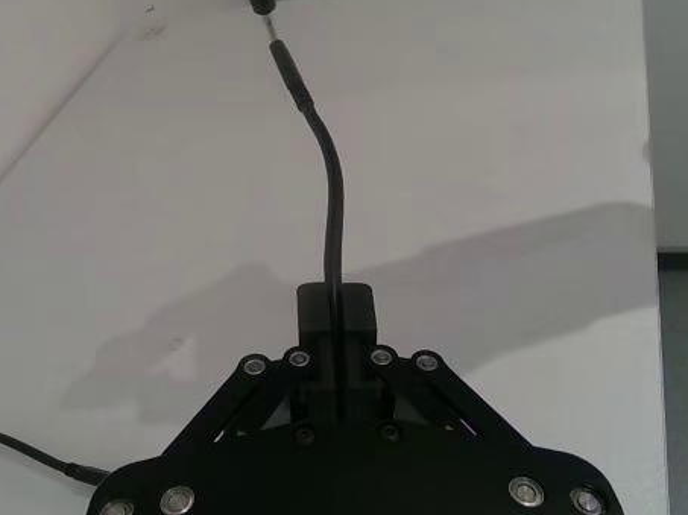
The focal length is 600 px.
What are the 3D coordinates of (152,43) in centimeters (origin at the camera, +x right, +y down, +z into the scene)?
(-22.7, -25.5, 69.0)

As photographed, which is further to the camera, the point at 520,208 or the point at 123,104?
the point at 123,104

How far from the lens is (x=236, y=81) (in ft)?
1.874

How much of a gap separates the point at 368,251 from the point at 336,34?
0.308 metres

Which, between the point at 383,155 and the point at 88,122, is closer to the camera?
the point at 383,155

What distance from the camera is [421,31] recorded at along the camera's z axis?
1.766ft

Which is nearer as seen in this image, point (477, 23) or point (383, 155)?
point (383, 155)

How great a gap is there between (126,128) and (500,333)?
0.420 metres

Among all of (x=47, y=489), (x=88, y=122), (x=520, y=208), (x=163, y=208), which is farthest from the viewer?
(x=88, y=122)

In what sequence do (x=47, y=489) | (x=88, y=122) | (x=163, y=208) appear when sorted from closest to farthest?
(x=47, y=489)
(x=163, y=208)
(x=88, y=122)

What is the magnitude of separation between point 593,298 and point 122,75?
548mm

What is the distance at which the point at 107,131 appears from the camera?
56.3 centimetres

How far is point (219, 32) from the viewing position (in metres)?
0.664

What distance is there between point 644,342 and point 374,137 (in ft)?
0.758

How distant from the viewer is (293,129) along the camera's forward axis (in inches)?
18.97

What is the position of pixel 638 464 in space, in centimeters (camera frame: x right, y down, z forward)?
(12.1, 8.5, 25.4)

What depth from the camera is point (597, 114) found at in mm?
404

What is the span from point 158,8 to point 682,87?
2.641 ft

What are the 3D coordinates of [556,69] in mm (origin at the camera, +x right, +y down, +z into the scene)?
(159, -141, 449)

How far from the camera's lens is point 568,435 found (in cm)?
26.5

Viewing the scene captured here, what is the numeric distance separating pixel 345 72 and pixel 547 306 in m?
0.301

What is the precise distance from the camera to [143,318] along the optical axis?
36.4 centimetres

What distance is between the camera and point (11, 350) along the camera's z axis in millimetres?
367
